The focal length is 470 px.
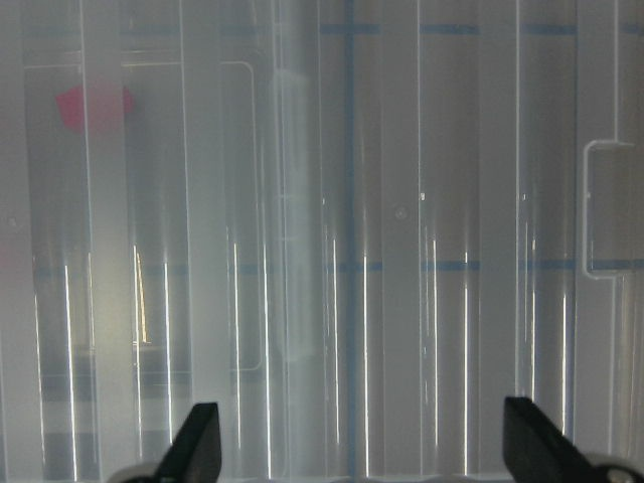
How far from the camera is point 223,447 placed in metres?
0.482

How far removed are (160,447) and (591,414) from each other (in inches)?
17.82

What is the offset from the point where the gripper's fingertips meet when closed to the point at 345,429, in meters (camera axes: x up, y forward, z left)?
(-0.137, 0.326, -0.011)

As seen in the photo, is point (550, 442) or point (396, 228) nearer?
point (550, 442)

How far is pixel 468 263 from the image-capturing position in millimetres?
481

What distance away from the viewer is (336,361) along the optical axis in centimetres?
48.2

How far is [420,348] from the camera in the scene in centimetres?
48.4

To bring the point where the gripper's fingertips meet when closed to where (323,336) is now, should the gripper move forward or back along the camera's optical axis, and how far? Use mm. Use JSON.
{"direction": "forward", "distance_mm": 319}

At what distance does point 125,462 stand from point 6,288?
0.694 feet

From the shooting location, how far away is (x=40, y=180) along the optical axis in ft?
1.500

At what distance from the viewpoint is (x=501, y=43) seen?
469mm

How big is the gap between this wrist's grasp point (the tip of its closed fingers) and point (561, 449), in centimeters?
6.6

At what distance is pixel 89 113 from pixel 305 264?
0.258 metres

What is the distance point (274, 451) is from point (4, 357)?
28.6cm

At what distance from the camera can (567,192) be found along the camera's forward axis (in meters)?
0.480

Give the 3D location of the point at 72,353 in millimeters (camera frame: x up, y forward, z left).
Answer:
(-113, 469, 252)

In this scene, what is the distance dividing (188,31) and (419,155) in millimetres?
257

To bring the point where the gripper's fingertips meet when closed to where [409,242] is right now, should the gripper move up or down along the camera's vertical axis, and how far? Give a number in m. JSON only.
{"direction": "up", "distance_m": 0.057}

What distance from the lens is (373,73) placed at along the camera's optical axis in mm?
466

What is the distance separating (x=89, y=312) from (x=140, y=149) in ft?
0.559

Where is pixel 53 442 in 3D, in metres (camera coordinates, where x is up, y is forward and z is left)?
(-0.204, 0.473, 0.275)

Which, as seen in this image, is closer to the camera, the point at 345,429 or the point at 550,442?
the point at 550,442

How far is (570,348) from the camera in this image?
1.609 ft

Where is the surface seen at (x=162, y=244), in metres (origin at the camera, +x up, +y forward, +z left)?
(-0.002, 0.467, 0.161)
